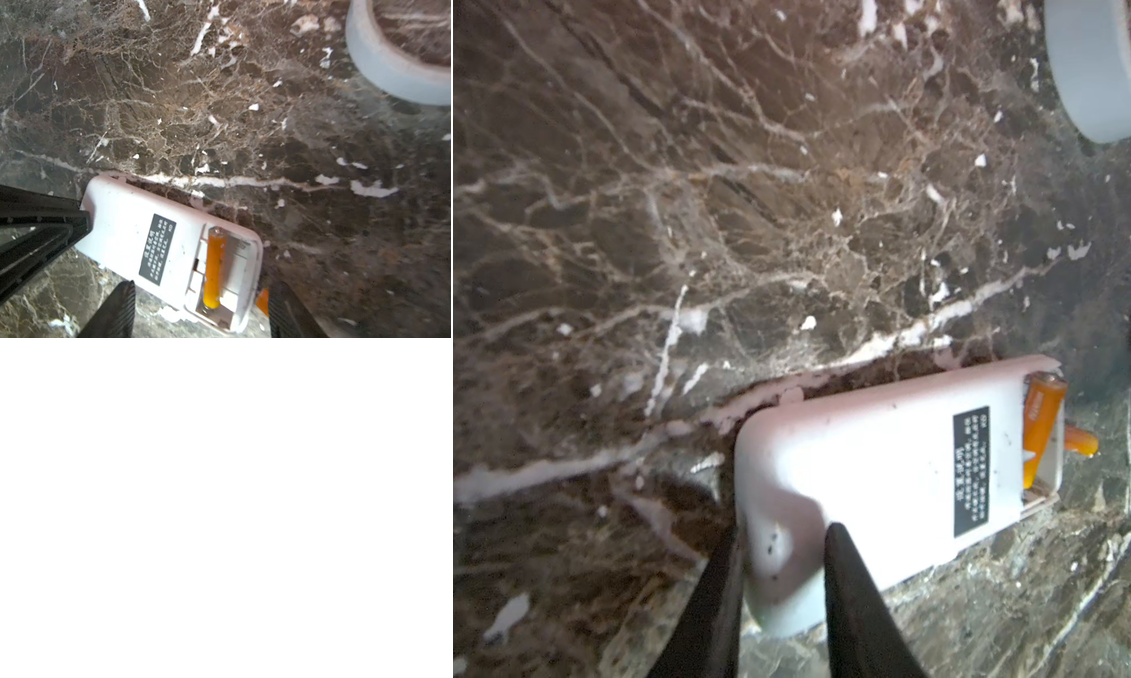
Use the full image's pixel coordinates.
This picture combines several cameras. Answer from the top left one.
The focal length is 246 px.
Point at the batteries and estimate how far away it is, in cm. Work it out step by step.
Location: (214, 266)
Endpoints: (211, 308), (218, 228)
Size in pixels = sqrt((218 - 211)^2 + (308 - 228)^2) = 80 px
True size ≈ 4.3 cm
Distance = focal length * true size / size in pixels = 246 * 4.3 / 80 = 13.2 cm
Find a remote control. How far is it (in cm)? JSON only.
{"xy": [141, 228], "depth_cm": 15.9}
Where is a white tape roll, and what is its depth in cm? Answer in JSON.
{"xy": [384, 49], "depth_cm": 11.9}
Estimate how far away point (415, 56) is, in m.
0.135
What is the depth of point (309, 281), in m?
0.137
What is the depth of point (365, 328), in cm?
12.5
